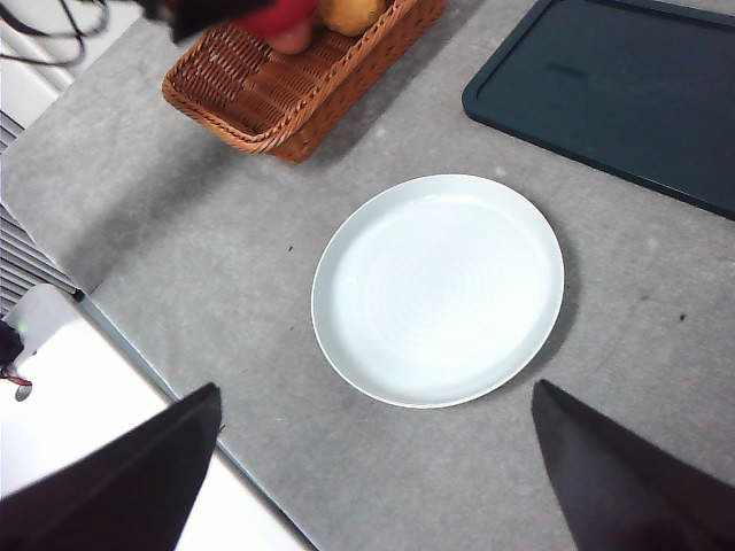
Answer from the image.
The tomato at (273, 23) is the destination. Which way should the white plate at (438, 292) be pushed: left or right?
(1) left (2) right
-> 1
Would the gripper's fingertips stop short of the white plate at (438, 292) on a forward move of 400 mm?
(1) No (2) Yes
-> 1
Is the tomato at (273, 23) down or up from the white plate at (438, 292) as it appears in the image?
(1) down (2) up
-> 2
